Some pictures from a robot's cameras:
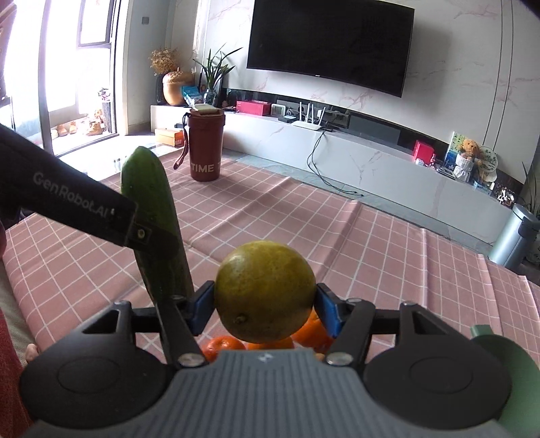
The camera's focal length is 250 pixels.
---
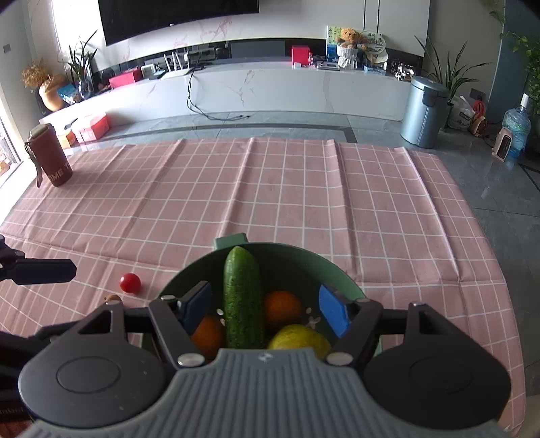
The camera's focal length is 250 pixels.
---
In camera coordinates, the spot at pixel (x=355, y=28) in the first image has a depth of 49 in.
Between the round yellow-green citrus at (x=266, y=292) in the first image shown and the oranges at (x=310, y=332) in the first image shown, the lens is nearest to the round yellow-green citrus.
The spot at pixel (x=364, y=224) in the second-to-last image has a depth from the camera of 19 in.
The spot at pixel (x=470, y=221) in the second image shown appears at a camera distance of 14 in.
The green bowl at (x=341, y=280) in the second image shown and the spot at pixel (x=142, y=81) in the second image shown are 80 in apart.
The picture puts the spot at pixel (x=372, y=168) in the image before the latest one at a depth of 62 in.
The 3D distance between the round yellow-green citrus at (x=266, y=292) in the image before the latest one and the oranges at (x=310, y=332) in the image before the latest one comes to 6 in.
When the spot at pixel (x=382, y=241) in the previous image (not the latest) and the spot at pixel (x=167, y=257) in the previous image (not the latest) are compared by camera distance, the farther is the spot at pixel (x=382, y=241) in the previous image (not the latest).
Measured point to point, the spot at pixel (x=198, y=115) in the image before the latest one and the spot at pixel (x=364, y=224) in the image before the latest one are 16 in apart.
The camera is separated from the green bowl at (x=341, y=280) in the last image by 9 in.
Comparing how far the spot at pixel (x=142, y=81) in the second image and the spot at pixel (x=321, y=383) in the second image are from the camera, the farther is the spot at pixel (x=142, y=81) in the second image.
